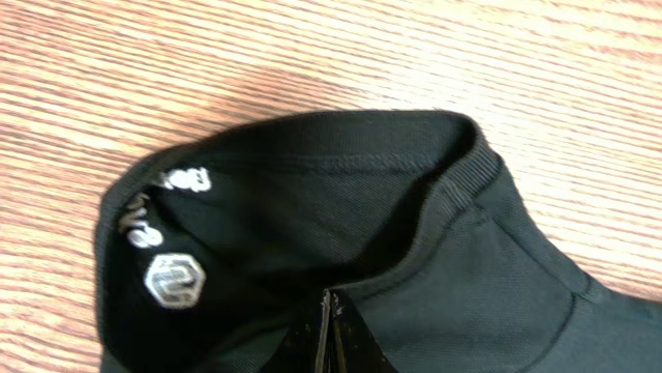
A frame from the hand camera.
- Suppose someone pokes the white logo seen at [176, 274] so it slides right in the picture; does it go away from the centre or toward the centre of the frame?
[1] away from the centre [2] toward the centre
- [2]
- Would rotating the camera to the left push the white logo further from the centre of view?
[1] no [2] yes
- [1]
